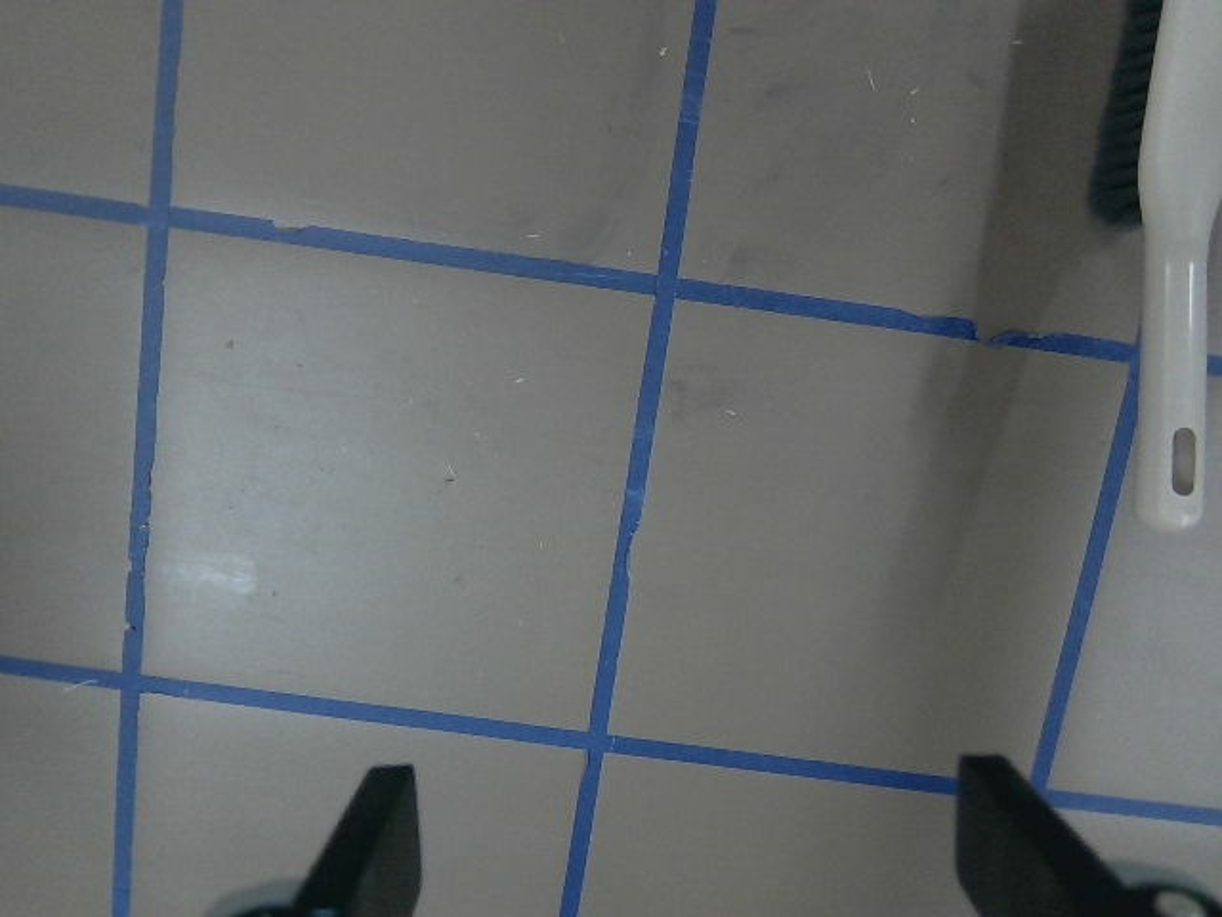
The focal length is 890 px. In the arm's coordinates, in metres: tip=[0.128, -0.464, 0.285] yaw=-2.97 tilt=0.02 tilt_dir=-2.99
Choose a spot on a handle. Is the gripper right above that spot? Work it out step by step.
Handle: at (1173, 316)
Spot straight below the gripper: (634, 516)
Offset right in the picture ≈ 0.222 m
Offset up in the picture ≈ 0.089 m
Picture right, in the arm's axes = (cos(yaw), sin(yaw)) = (cos(-2.97), sin(-2.97)) = (-0.985, -0.171)
Picture up, in the arm's axes = (-sin(yaw), cos(yaw)) = (0.171, -0.985)
Move = offset right · picture right + offset up · picture up = 0.222 · (-0.985, -0.171) + 0.089 · (0.171, -0.985) = (-0.203, -0.126) m
Goal = tip + move = (0.128, -0.464) + (-0.203, -0.126) = (-0.075, -0.590) m
Distance to move = √((-0.203)² + (-0.126)²) = 0.239 m
Lined up (within 0.02 m)? 0.239 ≥ 0.02, so no
